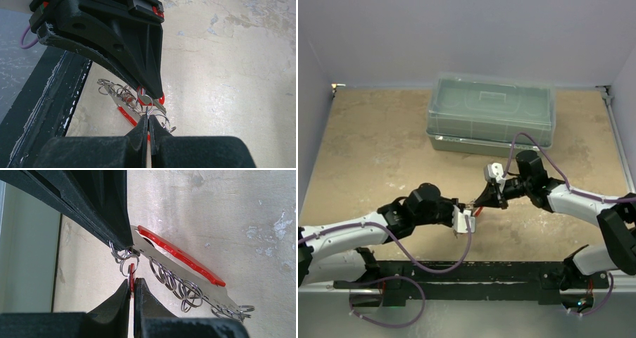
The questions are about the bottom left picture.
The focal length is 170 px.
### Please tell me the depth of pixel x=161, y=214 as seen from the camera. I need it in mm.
230

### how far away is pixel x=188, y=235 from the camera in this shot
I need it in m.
0.210

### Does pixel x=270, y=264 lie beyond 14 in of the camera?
no

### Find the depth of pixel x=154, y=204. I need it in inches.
9.3

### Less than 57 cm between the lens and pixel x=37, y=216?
yes

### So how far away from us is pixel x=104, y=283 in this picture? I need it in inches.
10.8

